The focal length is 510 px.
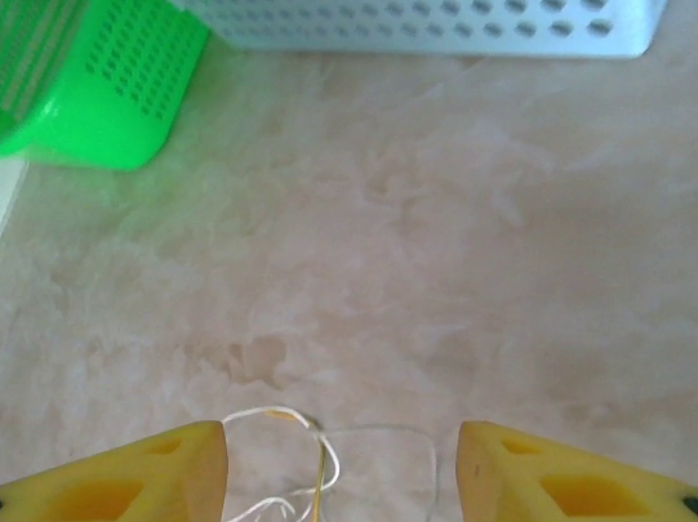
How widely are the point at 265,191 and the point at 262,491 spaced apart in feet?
0.535

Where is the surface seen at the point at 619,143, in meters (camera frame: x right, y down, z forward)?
(0.108, -0.047, 0.203)

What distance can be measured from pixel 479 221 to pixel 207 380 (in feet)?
0.548

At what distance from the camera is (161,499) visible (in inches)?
2.51

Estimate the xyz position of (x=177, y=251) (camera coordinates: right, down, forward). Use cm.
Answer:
(-11.1, -0.6, 32.6)

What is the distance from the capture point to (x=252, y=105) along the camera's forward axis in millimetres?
335

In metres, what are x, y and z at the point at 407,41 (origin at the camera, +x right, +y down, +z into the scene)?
(0.030, -0.113, 0.260)

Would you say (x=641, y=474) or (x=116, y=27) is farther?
(x=116, y=27)

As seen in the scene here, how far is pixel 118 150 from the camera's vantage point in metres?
0.345

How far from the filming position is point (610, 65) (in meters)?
0.215

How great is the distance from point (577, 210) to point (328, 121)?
149 mm

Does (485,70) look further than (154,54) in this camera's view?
No

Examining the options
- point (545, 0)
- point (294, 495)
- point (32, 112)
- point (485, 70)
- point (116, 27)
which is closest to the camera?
point (545, 0)

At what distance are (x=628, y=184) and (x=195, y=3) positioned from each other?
0.267 metres

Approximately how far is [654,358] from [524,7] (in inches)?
5.58

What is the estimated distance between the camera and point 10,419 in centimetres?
36.5

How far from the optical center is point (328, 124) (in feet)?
0.959

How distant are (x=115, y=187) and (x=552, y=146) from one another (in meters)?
0.322

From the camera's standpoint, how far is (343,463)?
220 mm

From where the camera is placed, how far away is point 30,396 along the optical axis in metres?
0.361

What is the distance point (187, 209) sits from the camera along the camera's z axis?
33.5cm

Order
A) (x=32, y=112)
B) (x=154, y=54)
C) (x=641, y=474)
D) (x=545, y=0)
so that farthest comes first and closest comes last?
1. (x=154, y=54)
2. (x=32, y=112)
3. (x=545, y=0)
4. (x=641, y=474)
